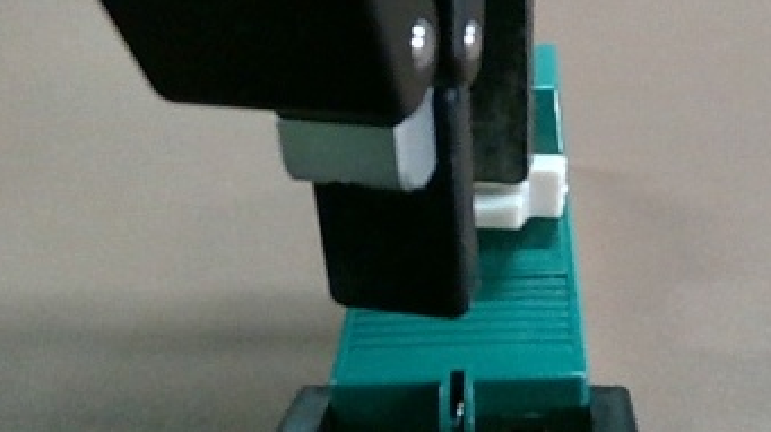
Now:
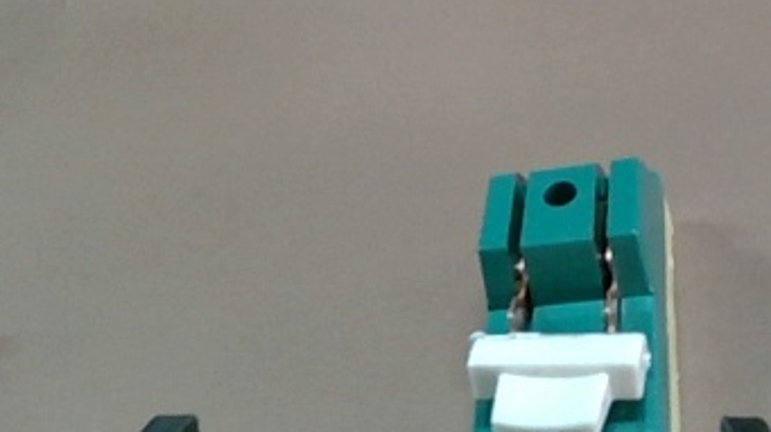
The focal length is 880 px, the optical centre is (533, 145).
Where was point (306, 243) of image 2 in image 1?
[146, 156]
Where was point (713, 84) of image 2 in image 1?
[599, 79]
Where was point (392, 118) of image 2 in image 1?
hidden
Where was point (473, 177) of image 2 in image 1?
hidden
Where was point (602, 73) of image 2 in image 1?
hidden
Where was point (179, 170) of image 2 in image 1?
out of view
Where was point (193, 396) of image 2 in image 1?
out of view
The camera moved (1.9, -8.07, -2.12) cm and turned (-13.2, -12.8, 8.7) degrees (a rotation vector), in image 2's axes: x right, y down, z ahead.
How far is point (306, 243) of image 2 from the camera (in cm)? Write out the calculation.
In image 1: (146, 156)
Lens distortion: small
With the camera's turn undone = (146, 156) rotated by (13.2, 12.8, -8.7) degrees = (349, -2)
Parallax in y = -2 − 243 = -245 px
Pixels from centre = -2 − 145 = -147 px
Depth = (focal length × move down − pixels from centre × move ahead) / parallax = (880 × (-8.07) − (-147) × (-2.12)) / (-245) = (-7101.6 − 311.64) / (-245) = -7413.24 / (-245) = 30.3 cm
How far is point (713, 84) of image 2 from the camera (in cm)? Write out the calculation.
In image 1: (599, 79)
Lens distortion: small
With the camera's turn undone = (599, 79) rotated by (13.2, 12.8, -8.7) degrees = (784, -166)
Parallax in y = -166 − 84 = -250 px
Pixels from centre = -166 − 145 = -311 px
Depth = (focal length × move down − pixels from centre × move ahead) / parallax = (880 × (-8.07) − (-311) × (-2.12)) / (-250) = (-7101.6 − 659.32) / (-250) = -7760.92 / (-250) = 31.0 cm
